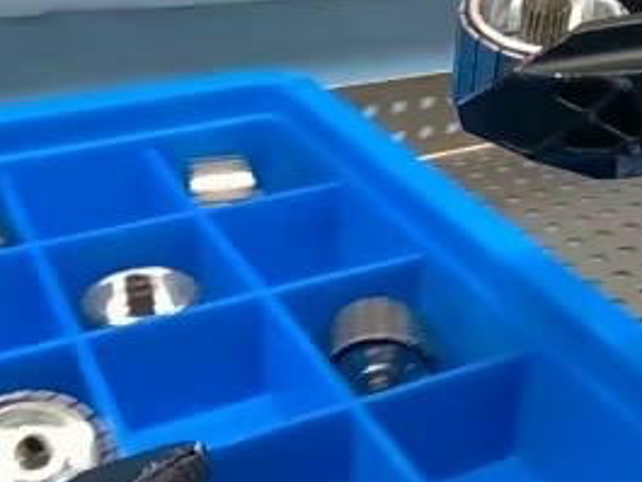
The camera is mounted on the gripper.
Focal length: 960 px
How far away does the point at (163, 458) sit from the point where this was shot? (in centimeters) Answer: Approx. 9.5 centimeters.
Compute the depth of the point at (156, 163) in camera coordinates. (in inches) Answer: Approx. 14.2 inches.
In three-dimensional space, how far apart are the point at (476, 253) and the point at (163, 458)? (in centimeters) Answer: Approx. 19.5 centimeters.
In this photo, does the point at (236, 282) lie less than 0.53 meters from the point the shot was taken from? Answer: Yes.
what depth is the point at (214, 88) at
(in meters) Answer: Approx. 0.382 meters.
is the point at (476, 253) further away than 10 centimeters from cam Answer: Yes.
